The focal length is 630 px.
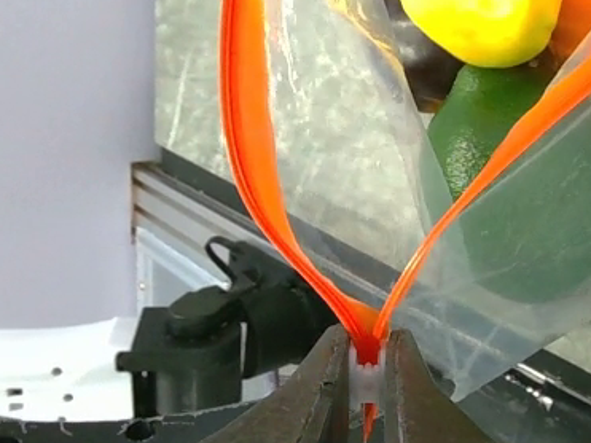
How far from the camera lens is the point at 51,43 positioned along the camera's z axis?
612 millimetres

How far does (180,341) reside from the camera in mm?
406

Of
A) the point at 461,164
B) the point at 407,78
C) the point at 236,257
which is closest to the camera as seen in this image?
the point at 461,164

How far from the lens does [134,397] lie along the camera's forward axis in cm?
40.0

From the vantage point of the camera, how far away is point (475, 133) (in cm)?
18.9

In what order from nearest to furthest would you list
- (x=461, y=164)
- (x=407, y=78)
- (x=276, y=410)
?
(x=276, y=410) → (x=461, y=164) → (x=407, y=78)

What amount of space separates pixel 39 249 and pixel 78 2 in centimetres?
24.2

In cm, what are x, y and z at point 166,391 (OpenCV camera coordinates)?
(-8.0, 10.6, 40.0)

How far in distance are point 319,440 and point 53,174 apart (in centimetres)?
62.4

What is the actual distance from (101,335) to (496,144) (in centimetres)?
30.8

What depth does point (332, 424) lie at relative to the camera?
0.087 metres

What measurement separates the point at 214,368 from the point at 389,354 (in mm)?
298

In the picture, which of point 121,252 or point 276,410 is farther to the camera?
point 121,252

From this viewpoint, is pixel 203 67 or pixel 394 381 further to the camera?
pixel 203 67

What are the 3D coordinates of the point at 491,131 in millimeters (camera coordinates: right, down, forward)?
(59, -27, 186)

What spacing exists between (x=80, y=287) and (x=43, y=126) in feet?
0.587

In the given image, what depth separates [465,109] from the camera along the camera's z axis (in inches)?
7.55

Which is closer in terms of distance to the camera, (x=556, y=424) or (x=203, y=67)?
(x=556, y=424)

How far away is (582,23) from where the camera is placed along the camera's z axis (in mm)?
172

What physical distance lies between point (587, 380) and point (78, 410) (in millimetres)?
302

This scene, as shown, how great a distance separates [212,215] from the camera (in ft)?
1.950

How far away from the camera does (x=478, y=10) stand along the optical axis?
6.92 inches

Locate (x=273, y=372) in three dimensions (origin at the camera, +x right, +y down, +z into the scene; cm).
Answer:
(-1.6, 11.4, 47.6)
